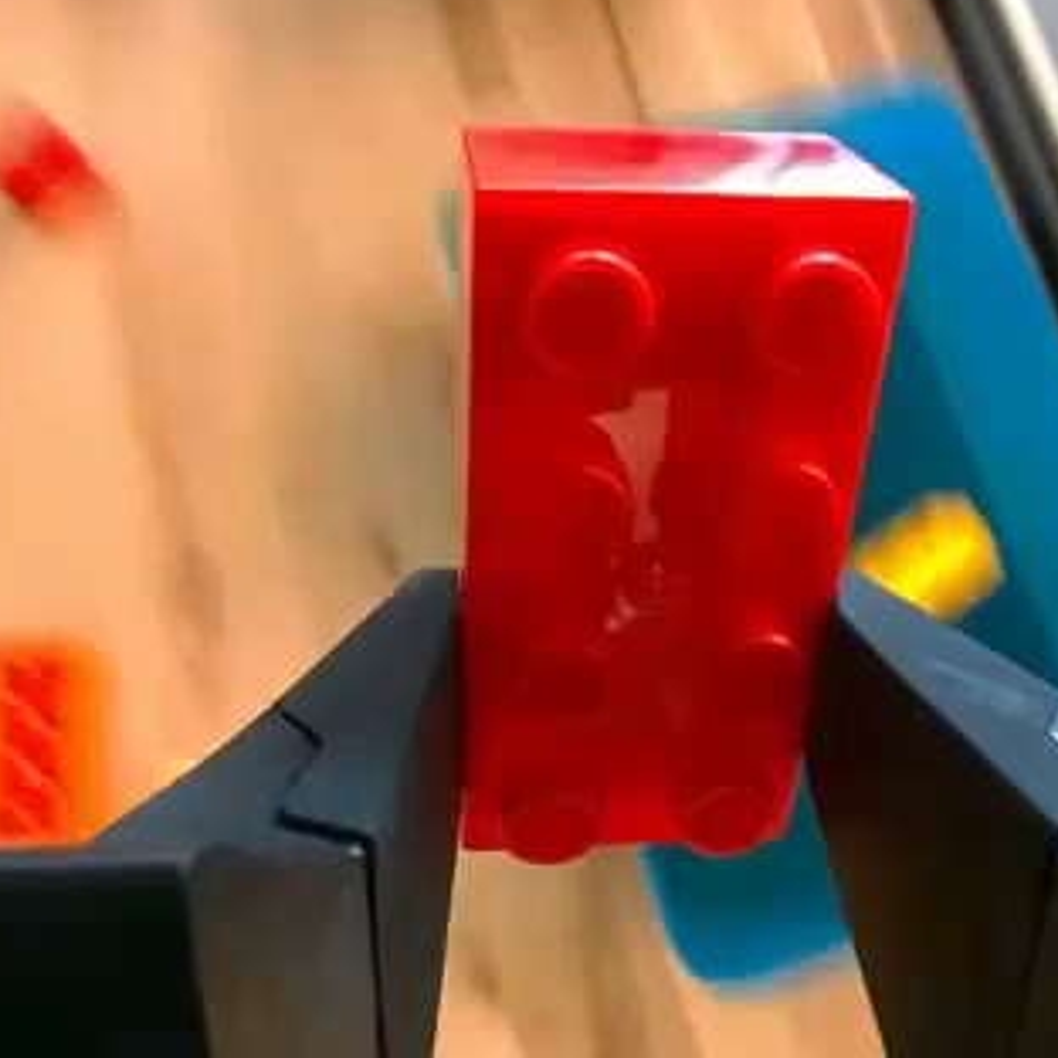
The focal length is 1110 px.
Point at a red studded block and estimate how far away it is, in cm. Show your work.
Position in the image: (679, 256)
Edges: (471, 493), (854, 499)
Size in the image = √((854 - 471)² + (499 - 493)²) = 383 px
Physical size ≈ 3.0 cm
Distance from the camera = focal length · physical size / size in the image = 1110 · 3.0 / 383 = 8.7 cm
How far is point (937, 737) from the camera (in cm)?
7.3
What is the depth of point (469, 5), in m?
0.457
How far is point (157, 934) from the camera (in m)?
0.037
